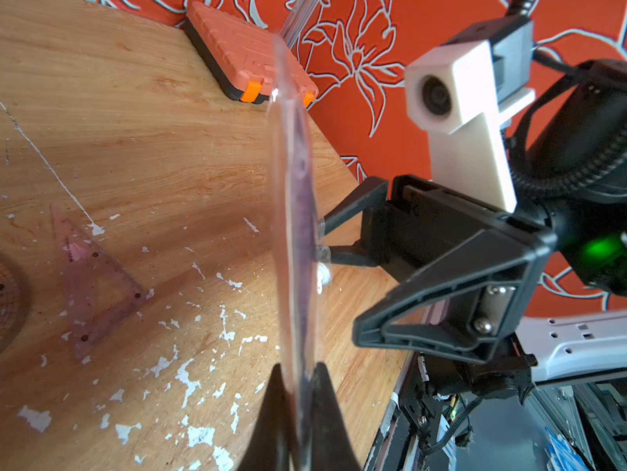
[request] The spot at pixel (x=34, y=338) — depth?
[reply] 180 mm, roughly.
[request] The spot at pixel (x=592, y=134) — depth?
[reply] 134 mm, roughly.
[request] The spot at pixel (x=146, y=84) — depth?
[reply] 373 mm, roughly.
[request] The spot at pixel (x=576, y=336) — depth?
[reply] 355 mm, roughly.
